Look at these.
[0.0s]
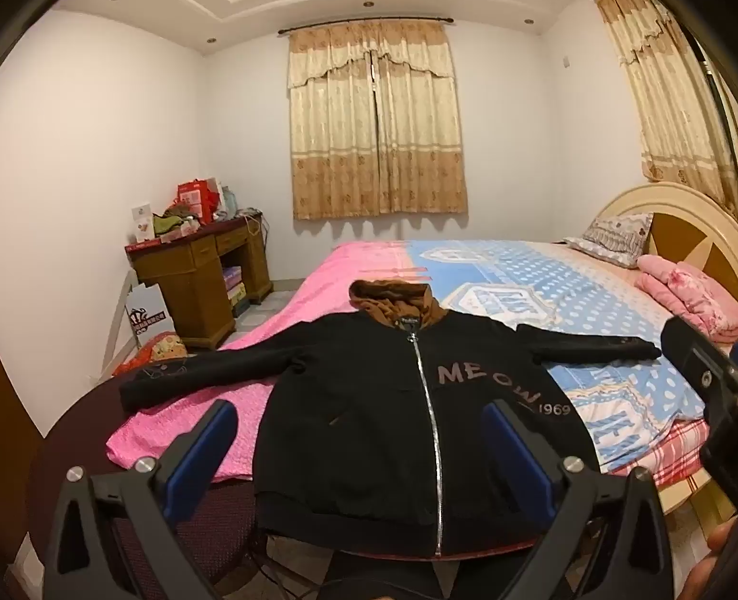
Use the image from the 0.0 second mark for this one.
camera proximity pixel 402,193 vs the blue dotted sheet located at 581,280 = the blue dotted sheet located at 581,280
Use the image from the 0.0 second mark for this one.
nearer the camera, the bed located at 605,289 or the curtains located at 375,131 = the bed
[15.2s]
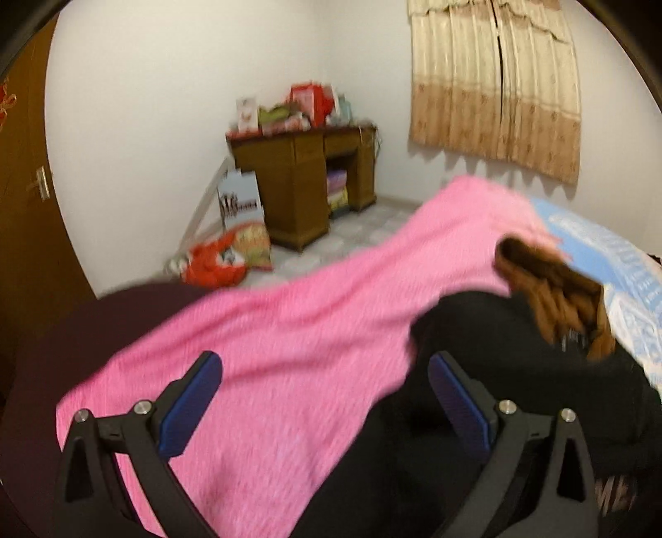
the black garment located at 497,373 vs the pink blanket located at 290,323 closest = the black garment
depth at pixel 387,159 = 195.7 centimetres
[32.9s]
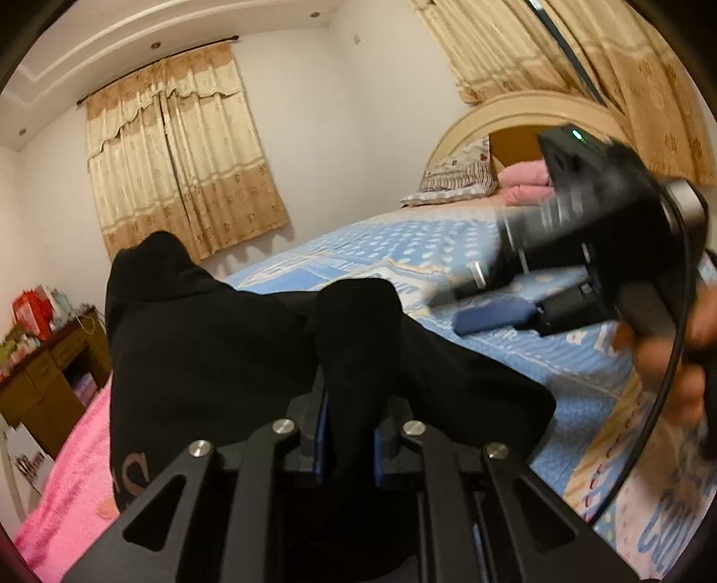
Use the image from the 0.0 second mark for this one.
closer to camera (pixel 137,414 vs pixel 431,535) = pixel 431,535
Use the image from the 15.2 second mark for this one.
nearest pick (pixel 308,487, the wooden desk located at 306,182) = pixel 308,487
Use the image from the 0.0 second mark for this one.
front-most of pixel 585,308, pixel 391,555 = pixel 391,555
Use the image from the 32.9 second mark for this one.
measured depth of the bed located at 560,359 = 18.6 centimetres
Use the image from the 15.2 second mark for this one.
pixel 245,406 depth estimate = 17.5 centimetres
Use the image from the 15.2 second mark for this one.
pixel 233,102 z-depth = 127.1 centimetres
